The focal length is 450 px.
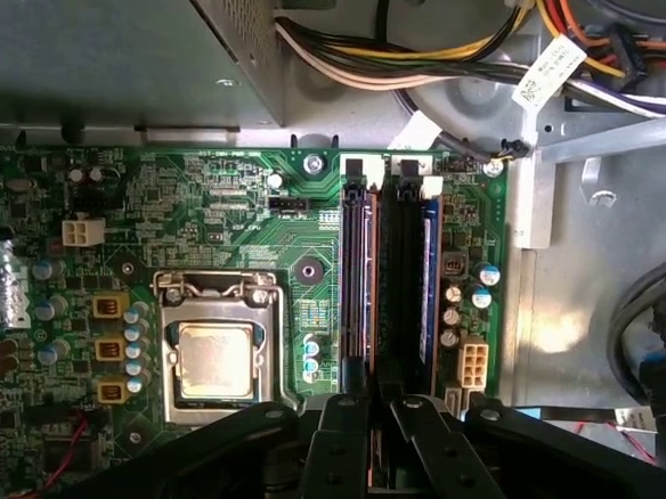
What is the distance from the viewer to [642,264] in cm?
20.4

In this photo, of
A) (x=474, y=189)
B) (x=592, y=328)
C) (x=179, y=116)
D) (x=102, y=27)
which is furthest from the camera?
(x=592, y=328)

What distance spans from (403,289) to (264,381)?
7.0cm

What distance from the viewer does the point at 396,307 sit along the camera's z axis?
0.173 meters

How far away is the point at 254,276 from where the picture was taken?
0.185m

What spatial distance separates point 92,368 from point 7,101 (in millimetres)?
109

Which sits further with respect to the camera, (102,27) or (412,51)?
(412,51)

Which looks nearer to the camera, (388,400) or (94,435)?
(388,400)

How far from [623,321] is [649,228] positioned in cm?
4.5

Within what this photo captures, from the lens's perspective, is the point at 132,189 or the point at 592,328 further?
the point at 592,328

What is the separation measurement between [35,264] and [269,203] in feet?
0.319

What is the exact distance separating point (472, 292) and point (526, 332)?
0.046 m

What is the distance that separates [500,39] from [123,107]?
0.451 feet

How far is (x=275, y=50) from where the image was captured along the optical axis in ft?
0.526

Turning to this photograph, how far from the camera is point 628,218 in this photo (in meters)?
0.202

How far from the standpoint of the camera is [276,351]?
188 millimetres

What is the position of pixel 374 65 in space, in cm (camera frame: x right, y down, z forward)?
(1.6, -7.1, 17.4)

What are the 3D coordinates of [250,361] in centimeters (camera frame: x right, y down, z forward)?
(-3.4, 4.7, 18.7)

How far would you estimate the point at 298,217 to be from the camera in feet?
0.603

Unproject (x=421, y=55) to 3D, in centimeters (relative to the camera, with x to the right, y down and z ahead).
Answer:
(3.5, -7.7, 17.8)

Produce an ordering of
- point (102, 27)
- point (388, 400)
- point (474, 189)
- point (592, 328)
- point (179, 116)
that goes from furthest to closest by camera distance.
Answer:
point (592, 328)
point (474, 189)
point (179, 116)
point (388, 400)
point (102, 27)

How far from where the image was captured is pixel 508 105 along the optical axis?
190 mm

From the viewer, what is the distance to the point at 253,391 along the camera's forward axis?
0.189 m
